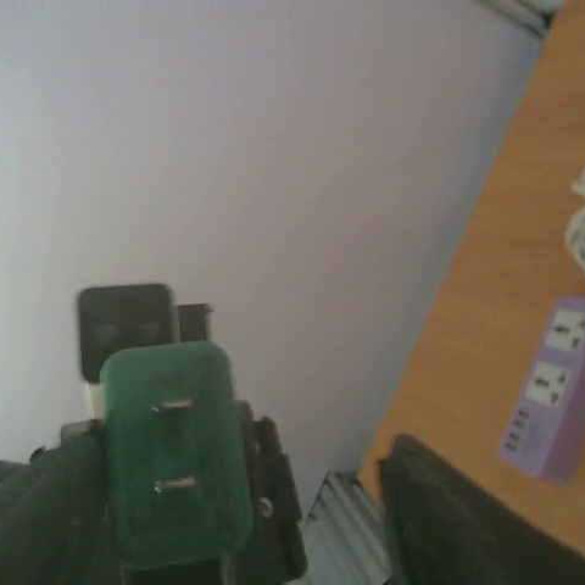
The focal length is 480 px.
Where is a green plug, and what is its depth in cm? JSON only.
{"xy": [179, 499], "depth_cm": 8.6}
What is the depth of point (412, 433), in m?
0.598
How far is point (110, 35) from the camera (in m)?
0.580
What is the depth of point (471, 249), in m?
0.618
